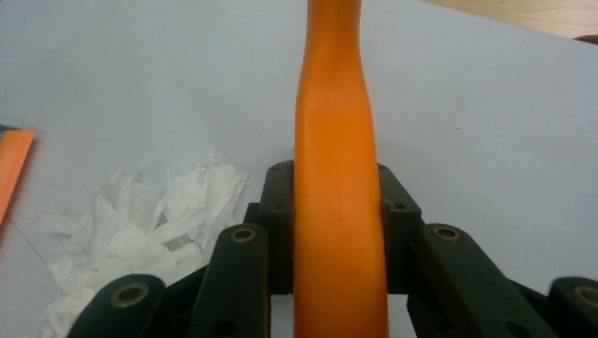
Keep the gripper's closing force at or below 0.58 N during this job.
Query: Tell me the distance between the camera and the spot at (71,14). Answer in centimetres.
Result: 30
Query: I'd like the distance from the camera to the paper located at (133,217). Answer in centimetres.
Result: 15
Query: Straight-line distance, the paper located at (133,217) to the point located at (336,141)? Answer in centimetres.
Result: 12
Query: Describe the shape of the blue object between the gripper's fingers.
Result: The object between the fingers is orange, not blue, and it is long and smooth, narrowing toward the top.
Query: Where along the depth axis is the point located at (336,141), counting from the camera? Answer in centimetres.
Result: 9
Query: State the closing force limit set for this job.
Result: 0.58 N
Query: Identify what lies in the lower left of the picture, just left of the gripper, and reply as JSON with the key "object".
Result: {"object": "crumpled white tissue-like material"}
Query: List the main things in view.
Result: orange handle-like object, crumpled white tissue-like pile, dark gripper, orange item at left edge
